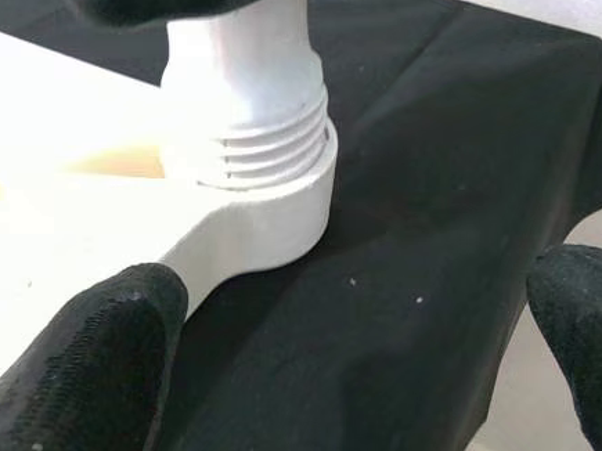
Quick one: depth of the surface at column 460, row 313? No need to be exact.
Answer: 23 centimeters
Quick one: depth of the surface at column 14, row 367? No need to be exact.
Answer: 7 centimeters
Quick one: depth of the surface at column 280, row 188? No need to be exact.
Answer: 21 centimeters
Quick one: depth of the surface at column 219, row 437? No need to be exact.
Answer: 19 centimeters
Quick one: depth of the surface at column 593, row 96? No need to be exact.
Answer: 35 centimeters
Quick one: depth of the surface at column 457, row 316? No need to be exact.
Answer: 23 centimeters
